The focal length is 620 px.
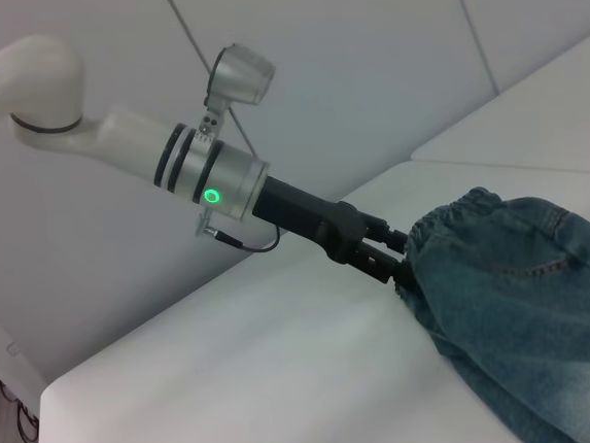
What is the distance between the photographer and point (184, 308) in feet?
2.700

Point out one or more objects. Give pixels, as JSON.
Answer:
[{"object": "puckered band", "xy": [445, 220]}]

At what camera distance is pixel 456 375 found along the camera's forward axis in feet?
1.413

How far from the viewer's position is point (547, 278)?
47.2cm

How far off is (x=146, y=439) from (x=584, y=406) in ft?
1.224

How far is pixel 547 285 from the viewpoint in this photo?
465 millimetres

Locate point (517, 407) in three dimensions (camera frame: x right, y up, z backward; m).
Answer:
(0.135, -0.113, -0.377)

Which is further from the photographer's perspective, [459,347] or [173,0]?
[173,0]

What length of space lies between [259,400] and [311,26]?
51.7cm

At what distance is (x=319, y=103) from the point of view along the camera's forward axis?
2.841ft

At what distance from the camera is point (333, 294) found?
64.1 cm

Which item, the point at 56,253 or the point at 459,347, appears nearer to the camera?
the point at 459,347

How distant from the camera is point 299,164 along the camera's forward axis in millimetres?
877

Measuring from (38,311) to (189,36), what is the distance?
39.5cm

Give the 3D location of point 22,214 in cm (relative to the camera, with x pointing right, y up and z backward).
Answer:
(-32.3, 0.8, -75.3)

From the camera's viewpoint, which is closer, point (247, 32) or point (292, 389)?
point (292, 389)

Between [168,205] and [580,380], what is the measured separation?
57.4 centimetres

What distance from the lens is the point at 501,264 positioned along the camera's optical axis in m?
0.509
